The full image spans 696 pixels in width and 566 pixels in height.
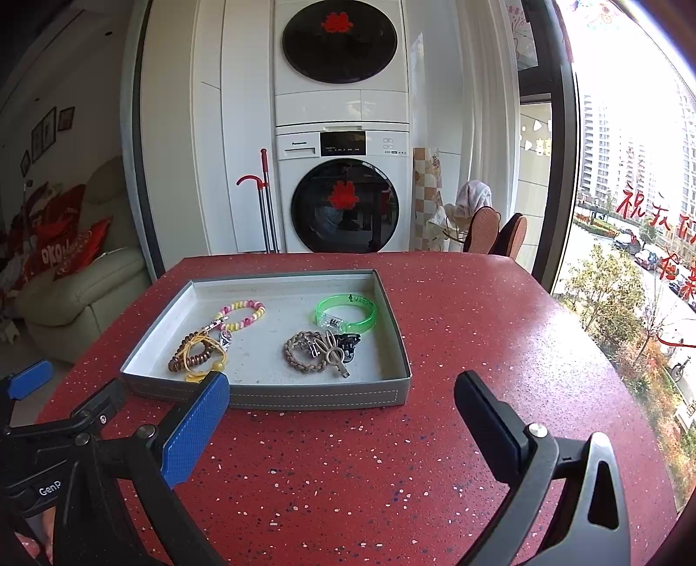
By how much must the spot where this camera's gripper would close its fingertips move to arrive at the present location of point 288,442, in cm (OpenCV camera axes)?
(-4.4, 8.2, 6.4)

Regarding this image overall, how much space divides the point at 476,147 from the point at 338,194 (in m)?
0.668

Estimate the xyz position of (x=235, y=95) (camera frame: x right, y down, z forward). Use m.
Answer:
(-0.490, -0.936, 0.908)

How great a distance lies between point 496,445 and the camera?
66 millimetres

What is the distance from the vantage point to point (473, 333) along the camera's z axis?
0.302 m

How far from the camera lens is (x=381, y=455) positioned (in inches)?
7.12

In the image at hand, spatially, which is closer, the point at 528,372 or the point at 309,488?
the point at 309,488

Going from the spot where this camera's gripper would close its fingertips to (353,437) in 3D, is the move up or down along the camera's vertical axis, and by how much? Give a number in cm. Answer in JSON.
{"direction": "down", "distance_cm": 7.7}

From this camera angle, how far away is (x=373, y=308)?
12.72 inches

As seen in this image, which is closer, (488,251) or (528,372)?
(528,372)

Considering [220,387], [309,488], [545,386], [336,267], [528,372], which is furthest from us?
[336,267]

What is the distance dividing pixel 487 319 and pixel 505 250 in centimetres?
63.8

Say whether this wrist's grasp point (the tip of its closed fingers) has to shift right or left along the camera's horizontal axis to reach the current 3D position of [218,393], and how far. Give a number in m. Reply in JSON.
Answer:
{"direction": "left", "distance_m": 0.051}

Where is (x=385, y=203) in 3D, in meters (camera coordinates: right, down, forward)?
(0.205, -0.429, 1.162)

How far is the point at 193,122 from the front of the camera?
723mm

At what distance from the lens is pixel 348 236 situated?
124.5 cm

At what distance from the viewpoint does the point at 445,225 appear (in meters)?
0.945

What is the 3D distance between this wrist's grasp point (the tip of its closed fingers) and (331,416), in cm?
11.0

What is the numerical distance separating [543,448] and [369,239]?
4.081 ft

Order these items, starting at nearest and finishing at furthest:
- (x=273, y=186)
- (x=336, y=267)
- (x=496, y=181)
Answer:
1. (x=336, y=267)
2. (x=496, y=181)
3. (x=273, y=186)

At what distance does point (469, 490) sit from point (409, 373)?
11.1cm

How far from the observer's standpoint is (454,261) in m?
0.492

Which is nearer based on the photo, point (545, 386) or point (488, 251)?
point (545, 386)

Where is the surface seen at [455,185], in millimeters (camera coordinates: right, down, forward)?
(599, -583, 1222)

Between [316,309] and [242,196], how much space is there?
41.96 inches

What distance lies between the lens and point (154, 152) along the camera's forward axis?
0.747m

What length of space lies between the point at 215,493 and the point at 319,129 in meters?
1.213
